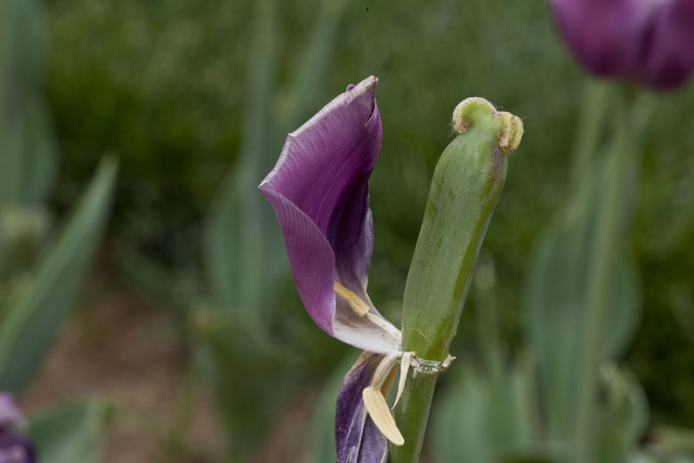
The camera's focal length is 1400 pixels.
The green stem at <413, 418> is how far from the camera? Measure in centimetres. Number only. 25.7
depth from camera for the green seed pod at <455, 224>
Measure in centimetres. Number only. 24.9
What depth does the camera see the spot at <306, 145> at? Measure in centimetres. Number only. 25.3
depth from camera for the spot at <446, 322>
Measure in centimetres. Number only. 25.2
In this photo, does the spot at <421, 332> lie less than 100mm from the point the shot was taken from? no
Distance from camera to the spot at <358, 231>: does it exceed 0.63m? no
